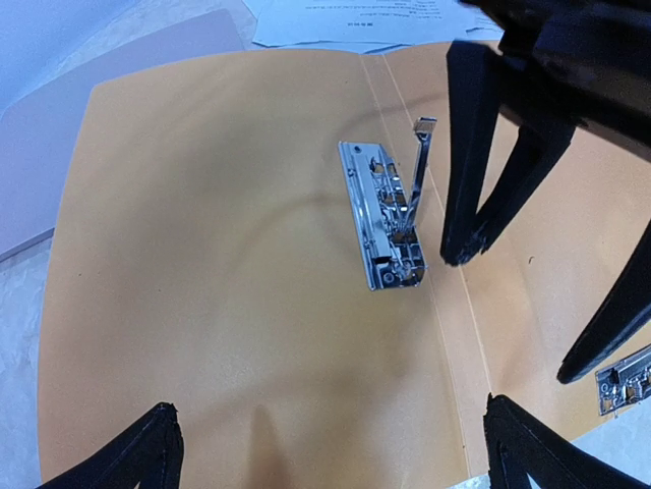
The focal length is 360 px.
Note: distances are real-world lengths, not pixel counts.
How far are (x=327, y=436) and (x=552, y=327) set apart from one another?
0.138m

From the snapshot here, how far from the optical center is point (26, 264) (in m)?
0.212

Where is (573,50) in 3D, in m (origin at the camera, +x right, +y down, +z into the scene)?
(0.068, -0.053, 0.073)

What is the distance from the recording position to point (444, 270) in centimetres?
19.1

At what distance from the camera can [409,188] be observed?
0.701ft

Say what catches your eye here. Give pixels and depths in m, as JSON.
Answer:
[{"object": "metal clip mechanism", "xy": [385, 216], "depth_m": 0.202}]

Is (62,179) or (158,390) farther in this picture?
(62,179)

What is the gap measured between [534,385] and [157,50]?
1.370 ft

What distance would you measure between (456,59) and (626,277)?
89 mm

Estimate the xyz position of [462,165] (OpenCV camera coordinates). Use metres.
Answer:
(0.044, -0.026, 0.111)

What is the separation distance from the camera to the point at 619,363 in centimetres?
16.4

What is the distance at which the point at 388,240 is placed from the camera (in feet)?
0.643

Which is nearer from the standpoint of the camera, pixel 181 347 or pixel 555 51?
pixel 555 51

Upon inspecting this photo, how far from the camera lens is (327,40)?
294mm

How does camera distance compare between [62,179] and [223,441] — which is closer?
[223,441]

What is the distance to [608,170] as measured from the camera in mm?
215

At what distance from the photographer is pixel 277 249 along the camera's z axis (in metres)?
0.192

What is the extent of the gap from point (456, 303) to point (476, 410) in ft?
0.191
